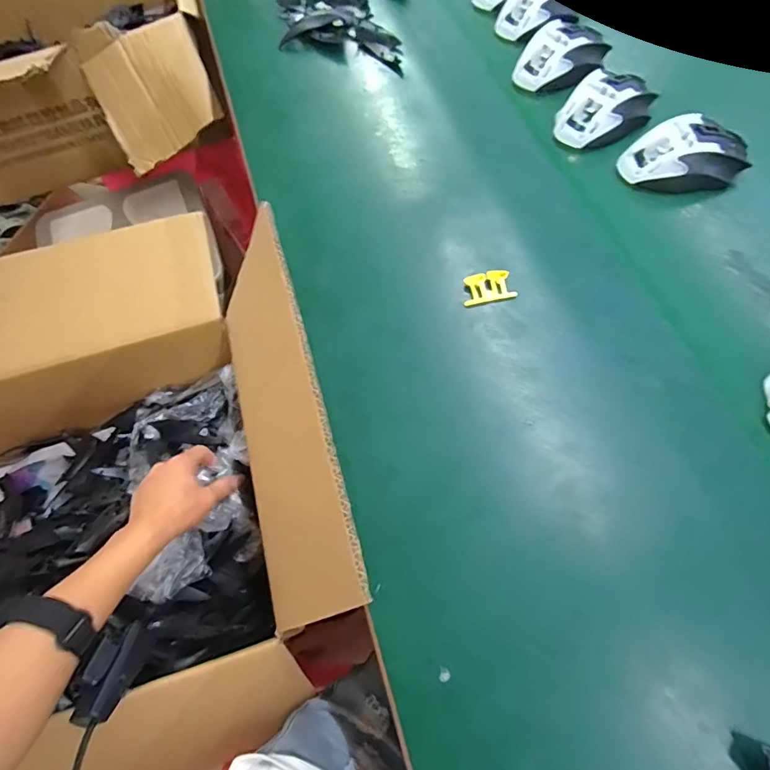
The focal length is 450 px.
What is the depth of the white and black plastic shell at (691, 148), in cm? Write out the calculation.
Edges: (615, 166), (748, 155)
Physical size ≈ 12.8 cm
Size in the image = √((748 − 615)² + (166 − 155)²) = 133 px
Distance from the camera = focal length × physical size ÷ size in the image = 450 × 12.8 ÷ 133 = 43.3 cm
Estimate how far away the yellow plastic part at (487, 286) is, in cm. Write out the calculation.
Edges: (463, 303), (517, 292)
Physical size ≈ 4.8 cm
Size in the image = √((517 − 463)² + (303 − 292)²) = 55 px
Distance from the camera = focal length × physical size ÷ size in the image = 450 × 4.8 ÷ 55 = 39.3 cm
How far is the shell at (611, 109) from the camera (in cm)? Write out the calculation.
Edges: (638, 76), (567, 147)
Physical size ≈ 10.4 cm
Size in the image = √((638 − 567)² + (147 − 76)²) = 100 px
Distance from the camera = focal length × physical size ÷ size in the image = 450 × 10.4 ÷ 100 = 46.8 cm
